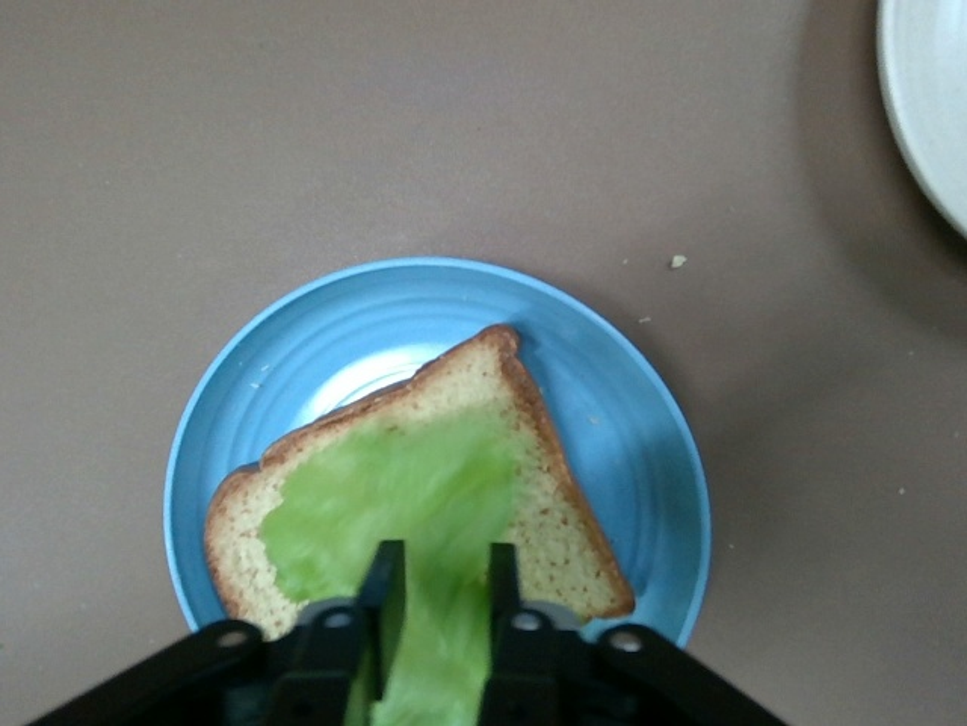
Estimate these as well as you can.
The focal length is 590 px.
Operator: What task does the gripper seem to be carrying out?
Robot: Making a sandwich
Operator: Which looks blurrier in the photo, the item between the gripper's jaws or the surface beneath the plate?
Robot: The item between the jaws
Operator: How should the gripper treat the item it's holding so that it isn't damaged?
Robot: Hold it with a light grip and lower it gently, as it could tear or bruise easily.
Operator: I'm aiming for the ruffled green lettuce leaf at (401, 498): left or right from here? Tell me briefly.
Robot: Easy: left.
